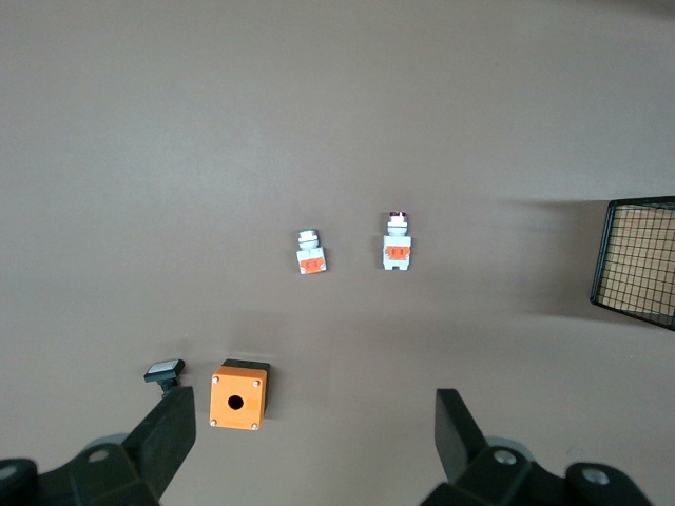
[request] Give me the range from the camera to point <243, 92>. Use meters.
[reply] The depth is 0.593 meters.
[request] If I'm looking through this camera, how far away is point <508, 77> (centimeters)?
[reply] The camera is 58.8 centimeters from point <508, 77>.
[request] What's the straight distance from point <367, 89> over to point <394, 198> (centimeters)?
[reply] About 16.3 centimeters apart.
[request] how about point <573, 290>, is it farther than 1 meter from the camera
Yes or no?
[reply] no
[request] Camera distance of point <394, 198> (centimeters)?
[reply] About 60.7 centimeters from the camera.
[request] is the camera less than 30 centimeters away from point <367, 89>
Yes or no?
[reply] no
